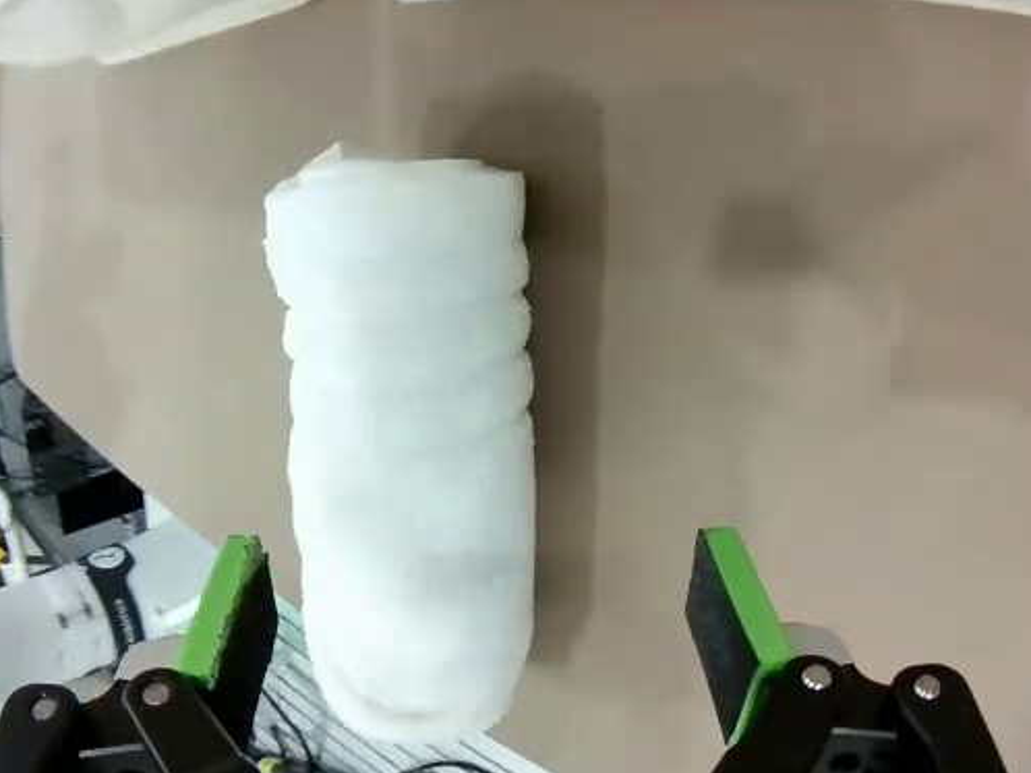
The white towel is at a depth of 22 cm.
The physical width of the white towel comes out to 8 cm.
